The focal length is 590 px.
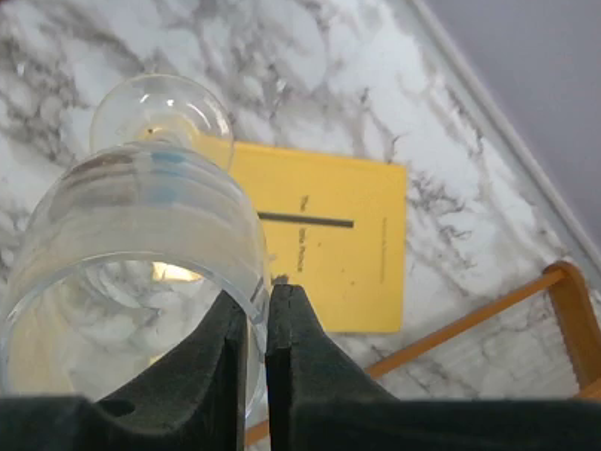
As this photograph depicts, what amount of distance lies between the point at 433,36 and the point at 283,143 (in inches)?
7.83

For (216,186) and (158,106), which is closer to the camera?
(216,186)

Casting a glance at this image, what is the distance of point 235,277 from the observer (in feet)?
0.443

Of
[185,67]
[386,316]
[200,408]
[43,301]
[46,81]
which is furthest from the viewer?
[386,316]

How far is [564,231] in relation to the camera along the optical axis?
616 mm

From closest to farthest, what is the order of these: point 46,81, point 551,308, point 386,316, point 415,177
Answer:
1. point 46,81
2. point 386,316
3. point 415,177
4. point 551,308

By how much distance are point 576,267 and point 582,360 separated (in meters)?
0.097

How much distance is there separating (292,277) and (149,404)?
40.3 cm

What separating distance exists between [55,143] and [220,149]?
12.3 centimetres

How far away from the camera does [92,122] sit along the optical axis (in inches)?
17.17

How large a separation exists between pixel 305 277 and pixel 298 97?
0.156 metres

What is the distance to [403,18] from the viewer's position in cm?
56.0

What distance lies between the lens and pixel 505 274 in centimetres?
58.0

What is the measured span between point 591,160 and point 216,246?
0.525 m

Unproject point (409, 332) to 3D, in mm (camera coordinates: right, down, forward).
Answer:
(99, 97, 532)

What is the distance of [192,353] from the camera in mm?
96

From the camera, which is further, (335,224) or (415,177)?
(415,177)

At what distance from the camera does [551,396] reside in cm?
58.8

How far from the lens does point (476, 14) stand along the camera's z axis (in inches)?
21.49

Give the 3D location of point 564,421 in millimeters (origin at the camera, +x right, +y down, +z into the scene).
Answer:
(15, 12, 34)

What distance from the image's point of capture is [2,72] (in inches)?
16.47

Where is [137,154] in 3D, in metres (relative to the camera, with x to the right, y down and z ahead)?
(-0.045, -0.020, 0.162)
